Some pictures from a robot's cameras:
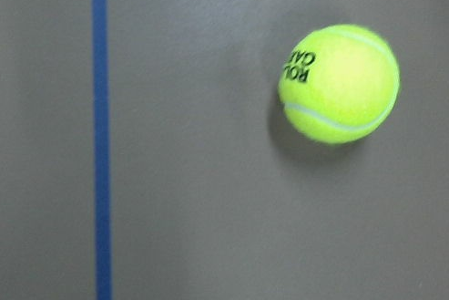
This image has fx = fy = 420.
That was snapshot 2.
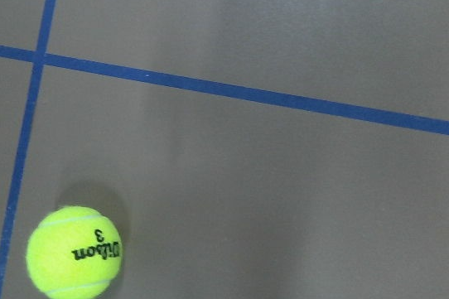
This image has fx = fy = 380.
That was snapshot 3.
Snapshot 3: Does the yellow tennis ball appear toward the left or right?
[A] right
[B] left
[B]
